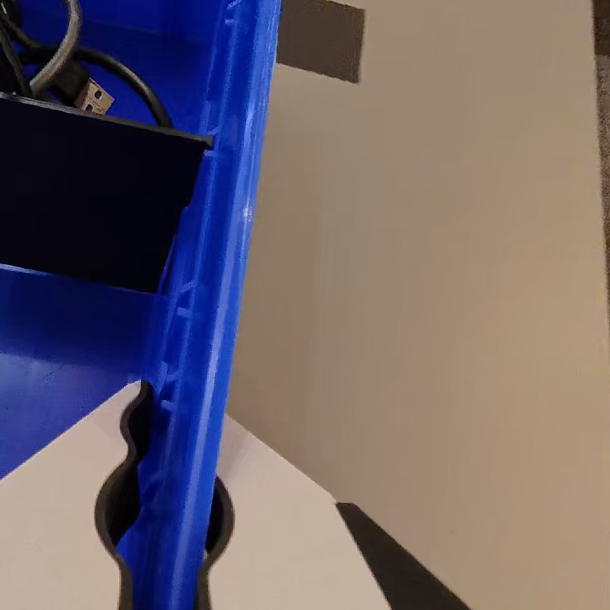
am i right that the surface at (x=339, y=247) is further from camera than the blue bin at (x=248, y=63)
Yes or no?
yes
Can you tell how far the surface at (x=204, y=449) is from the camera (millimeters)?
92 mm
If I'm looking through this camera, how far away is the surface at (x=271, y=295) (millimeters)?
237 mm
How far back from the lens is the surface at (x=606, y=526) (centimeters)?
23.1 cm
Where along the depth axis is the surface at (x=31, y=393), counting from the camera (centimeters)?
17.9 cm
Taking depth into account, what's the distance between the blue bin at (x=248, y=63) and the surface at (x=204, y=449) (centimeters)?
8.8 cm
